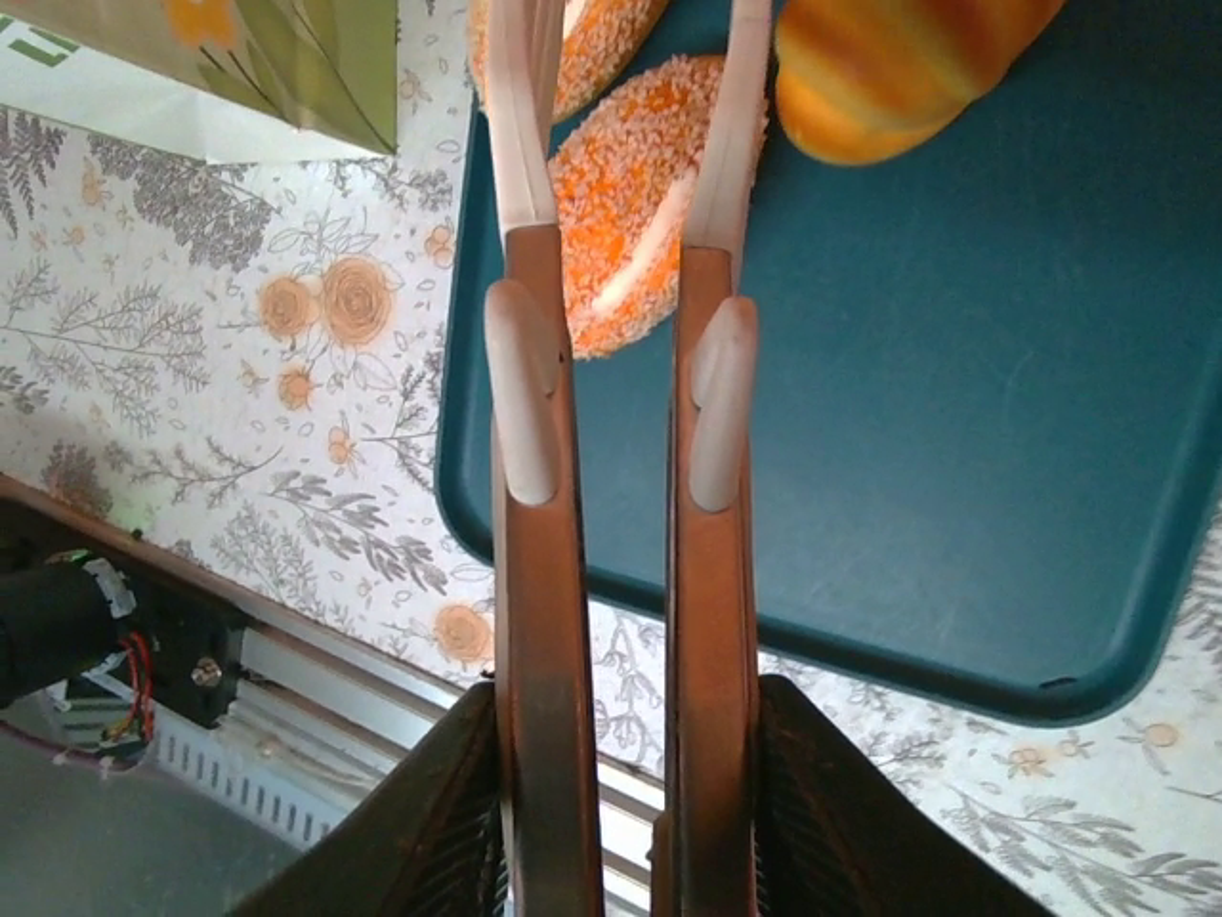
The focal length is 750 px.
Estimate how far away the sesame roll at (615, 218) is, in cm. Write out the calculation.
Actual span: about 9.2 cm
Edge pixels: (587, 359), (646, 71)
Apparent span = sqrt((646 - 587)^2 + (359 - 71)^2) = 294 px
Depth = focal length * actual span / apparent span = 750 * 9.2 / 294 = 23.5 cm
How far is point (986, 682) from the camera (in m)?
0.26
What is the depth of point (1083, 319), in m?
0.23
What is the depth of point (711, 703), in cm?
8.0
